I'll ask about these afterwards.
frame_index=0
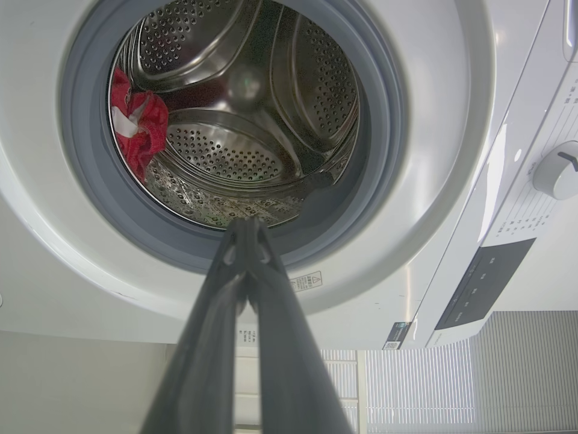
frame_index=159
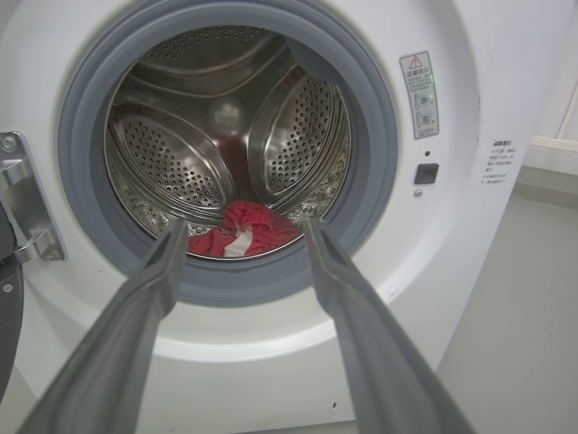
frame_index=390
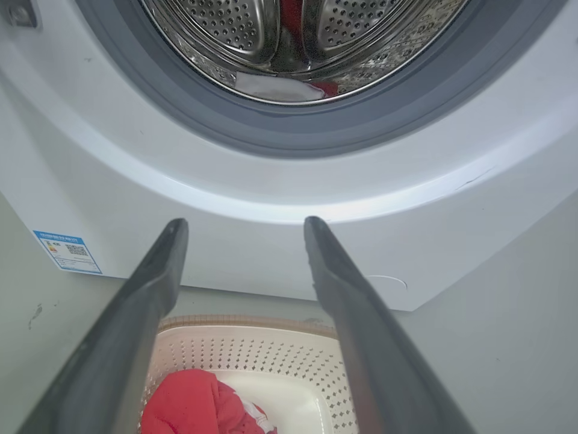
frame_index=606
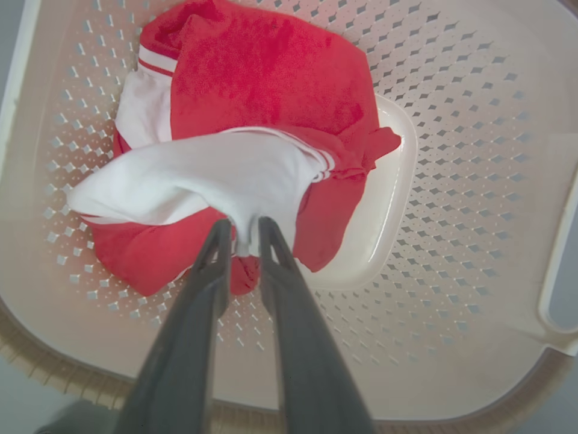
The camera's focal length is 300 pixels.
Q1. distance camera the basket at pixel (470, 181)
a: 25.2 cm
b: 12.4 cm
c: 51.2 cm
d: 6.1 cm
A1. a

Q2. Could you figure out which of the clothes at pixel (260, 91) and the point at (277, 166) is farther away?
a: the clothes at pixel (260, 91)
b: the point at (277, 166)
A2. a

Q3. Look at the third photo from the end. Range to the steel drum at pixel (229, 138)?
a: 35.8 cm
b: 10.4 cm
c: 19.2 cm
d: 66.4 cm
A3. d

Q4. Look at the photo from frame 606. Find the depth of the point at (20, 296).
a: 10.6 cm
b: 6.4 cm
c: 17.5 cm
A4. a

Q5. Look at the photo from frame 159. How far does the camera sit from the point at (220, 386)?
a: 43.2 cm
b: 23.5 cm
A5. a

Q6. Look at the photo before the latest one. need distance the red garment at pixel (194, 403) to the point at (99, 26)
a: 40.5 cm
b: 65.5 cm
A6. a

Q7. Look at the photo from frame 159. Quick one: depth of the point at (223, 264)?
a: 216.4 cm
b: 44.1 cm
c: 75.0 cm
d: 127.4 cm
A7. b

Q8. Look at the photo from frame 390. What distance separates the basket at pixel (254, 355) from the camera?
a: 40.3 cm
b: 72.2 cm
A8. a

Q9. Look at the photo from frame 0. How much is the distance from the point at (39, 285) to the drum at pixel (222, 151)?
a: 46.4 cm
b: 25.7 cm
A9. a

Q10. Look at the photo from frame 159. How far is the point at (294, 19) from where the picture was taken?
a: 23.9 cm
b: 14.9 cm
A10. a

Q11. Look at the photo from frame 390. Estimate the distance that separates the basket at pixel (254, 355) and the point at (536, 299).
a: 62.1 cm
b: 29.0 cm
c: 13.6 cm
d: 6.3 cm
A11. a

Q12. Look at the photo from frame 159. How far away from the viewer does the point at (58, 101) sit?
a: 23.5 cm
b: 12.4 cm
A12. a

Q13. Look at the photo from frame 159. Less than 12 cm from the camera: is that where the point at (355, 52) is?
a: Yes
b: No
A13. b

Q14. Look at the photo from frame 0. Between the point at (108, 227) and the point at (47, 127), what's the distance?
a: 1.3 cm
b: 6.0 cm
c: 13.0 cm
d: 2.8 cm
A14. c

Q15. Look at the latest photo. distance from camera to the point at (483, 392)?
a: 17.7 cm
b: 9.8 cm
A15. a

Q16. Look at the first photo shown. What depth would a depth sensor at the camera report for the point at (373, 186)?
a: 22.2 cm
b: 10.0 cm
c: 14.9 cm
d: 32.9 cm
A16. d

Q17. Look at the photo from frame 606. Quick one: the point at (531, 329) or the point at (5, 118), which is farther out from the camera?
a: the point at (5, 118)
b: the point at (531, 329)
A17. b

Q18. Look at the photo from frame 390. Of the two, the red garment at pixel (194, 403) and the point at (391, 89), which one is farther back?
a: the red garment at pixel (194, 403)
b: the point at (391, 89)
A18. a

